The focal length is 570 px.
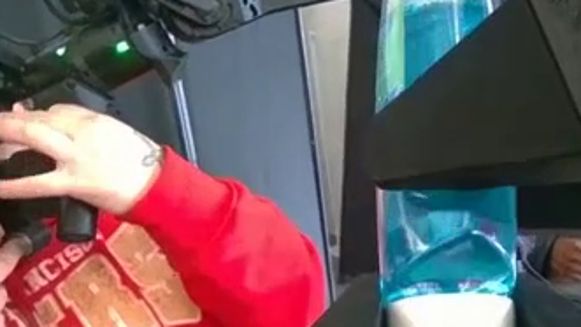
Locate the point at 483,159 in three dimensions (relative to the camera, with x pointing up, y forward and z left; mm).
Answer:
(1, 77, -27)

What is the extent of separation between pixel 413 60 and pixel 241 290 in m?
0.416

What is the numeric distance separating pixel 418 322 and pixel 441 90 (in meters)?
0.035

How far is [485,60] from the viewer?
3.09 inches

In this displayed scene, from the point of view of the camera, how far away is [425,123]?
0.086 metres

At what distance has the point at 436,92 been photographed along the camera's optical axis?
0.281 ft

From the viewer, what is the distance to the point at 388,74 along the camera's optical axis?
0.352 feet

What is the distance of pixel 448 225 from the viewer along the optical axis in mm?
89

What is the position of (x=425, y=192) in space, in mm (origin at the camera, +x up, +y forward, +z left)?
(-5, 92, -22)

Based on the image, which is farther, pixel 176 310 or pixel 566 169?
pixel 176 310

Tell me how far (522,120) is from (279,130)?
70.37 inches

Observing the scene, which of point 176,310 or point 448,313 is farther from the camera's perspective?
point 176,310

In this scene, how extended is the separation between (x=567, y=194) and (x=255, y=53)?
174.2cm

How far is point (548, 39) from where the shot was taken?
0.071 metres

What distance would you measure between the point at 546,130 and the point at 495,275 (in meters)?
0.027

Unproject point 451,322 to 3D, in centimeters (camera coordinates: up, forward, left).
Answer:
(-2.4, 8.2, -2.4)

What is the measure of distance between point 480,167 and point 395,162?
0.050 ft

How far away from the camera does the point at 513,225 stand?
91 millimetres

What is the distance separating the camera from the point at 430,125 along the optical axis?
8.5 cm

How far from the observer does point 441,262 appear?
0.087m
